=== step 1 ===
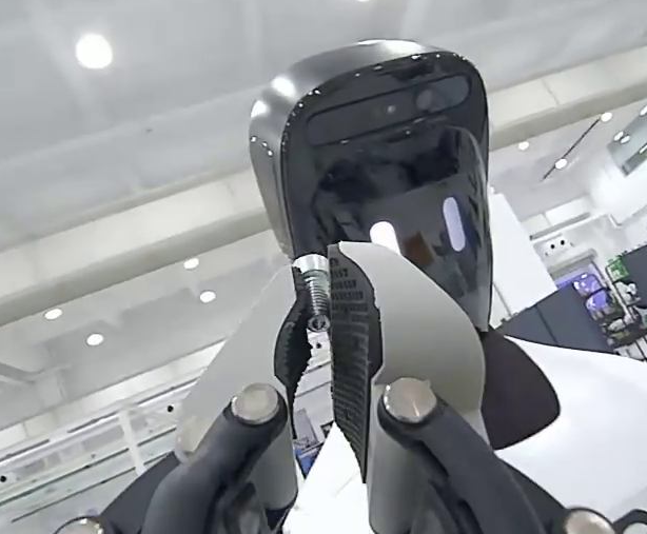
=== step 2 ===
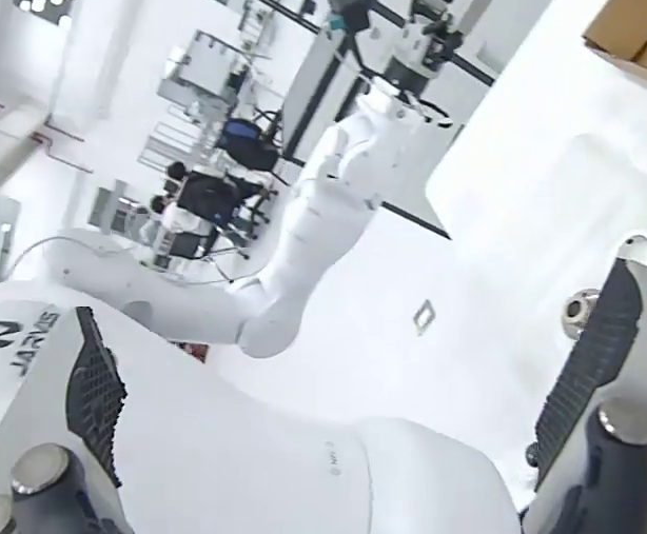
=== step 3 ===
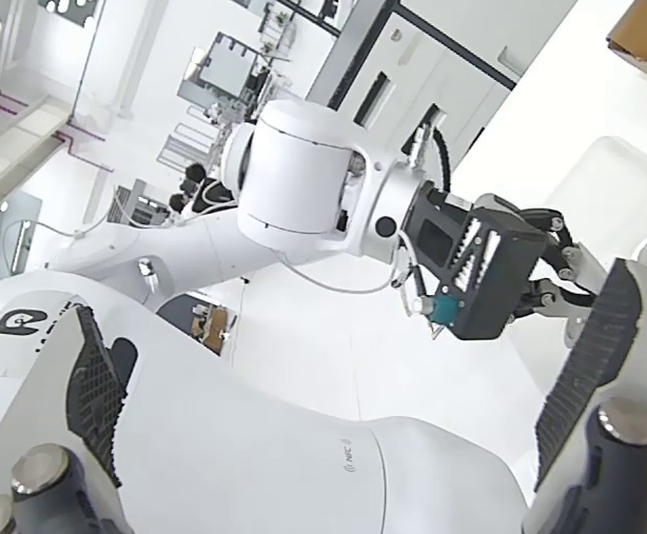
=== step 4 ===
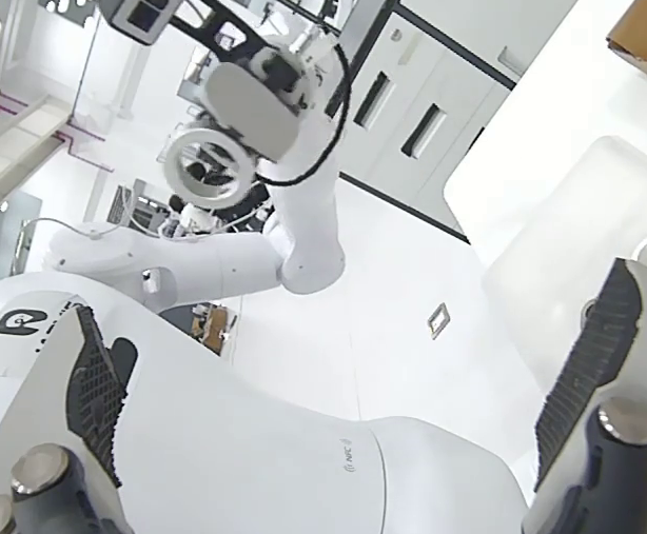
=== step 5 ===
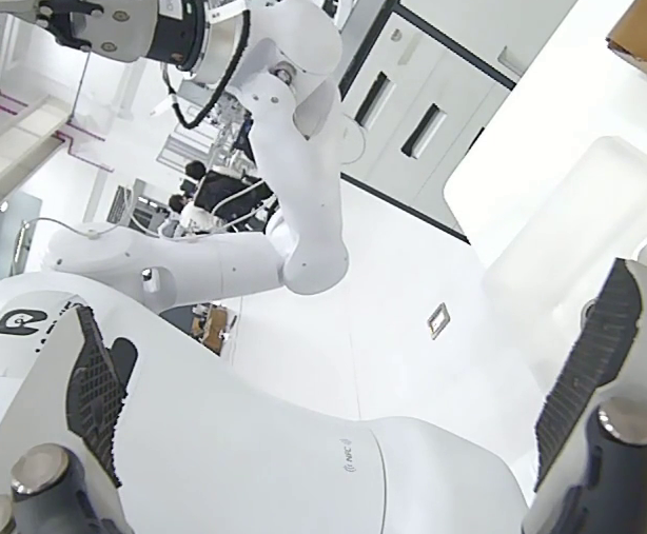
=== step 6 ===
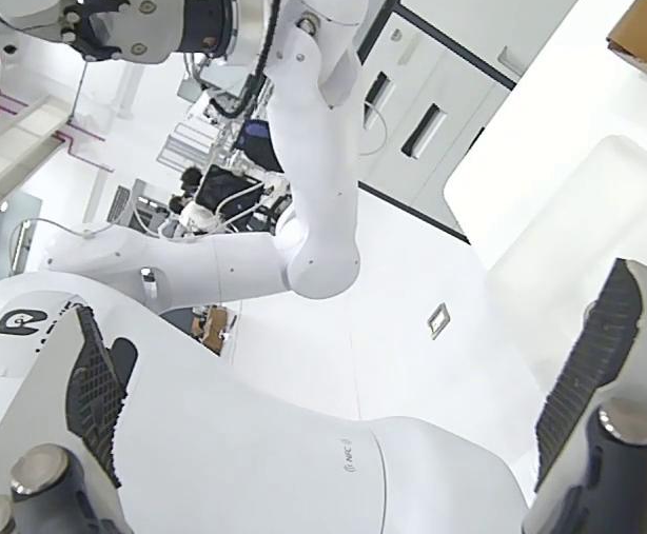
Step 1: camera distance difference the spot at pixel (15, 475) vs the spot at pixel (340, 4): 1.87 m.
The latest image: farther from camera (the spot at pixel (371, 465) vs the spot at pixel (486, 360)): The spot at pixel (486, 360).
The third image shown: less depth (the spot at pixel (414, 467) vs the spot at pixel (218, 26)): The spot at pixel (414, 467).
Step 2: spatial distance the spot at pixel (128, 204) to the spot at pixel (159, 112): 1.02 m.
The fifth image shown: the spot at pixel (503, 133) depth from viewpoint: 0.84 m.
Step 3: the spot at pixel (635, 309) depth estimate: 0.08 m.
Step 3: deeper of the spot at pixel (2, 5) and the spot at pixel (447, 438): The spot at pixel (2, 5).
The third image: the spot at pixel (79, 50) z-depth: 5.31 m.
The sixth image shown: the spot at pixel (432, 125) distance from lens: 1.04 m.
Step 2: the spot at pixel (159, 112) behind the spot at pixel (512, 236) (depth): 4.74 m.
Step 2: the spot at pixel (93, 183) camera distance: 5.59 m.
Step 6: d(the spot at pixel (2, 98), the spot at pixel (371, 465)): 6.58 m.
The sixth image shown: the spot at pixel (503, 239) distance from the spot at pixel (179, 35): 0.51 m.
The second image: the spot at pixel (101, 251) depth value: 0.61 m.
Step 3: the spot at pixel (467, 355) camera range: 1.61 m.
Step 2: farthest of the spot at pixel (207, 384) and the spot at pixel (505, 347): The spot at pixel (505, 347).
